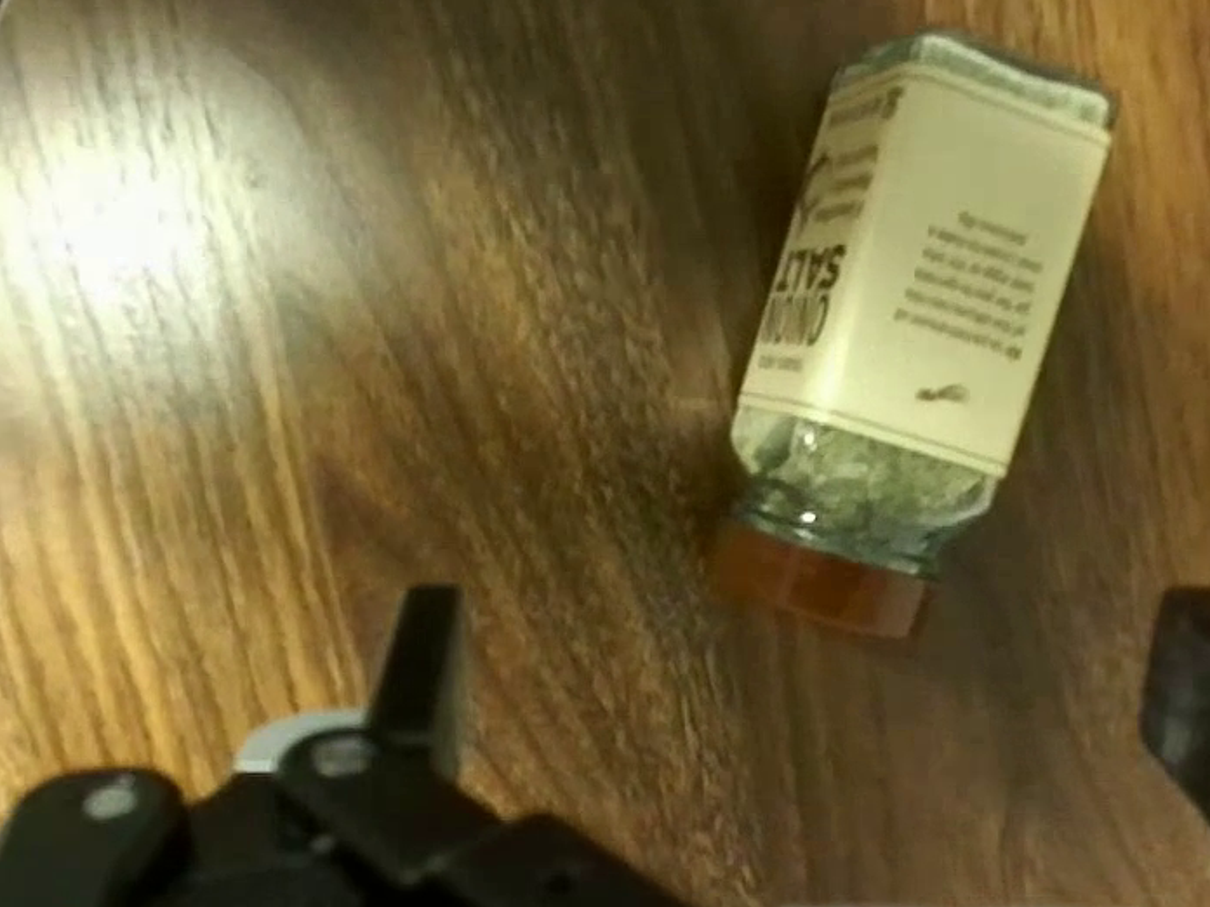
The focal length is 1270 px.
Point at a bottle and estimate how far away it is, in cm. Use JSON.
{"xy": [958, 152], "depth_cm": 22.0}
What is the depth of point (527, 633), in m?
0.262
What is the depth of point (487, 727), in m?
0.263
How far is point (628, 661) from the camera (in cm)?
26.7
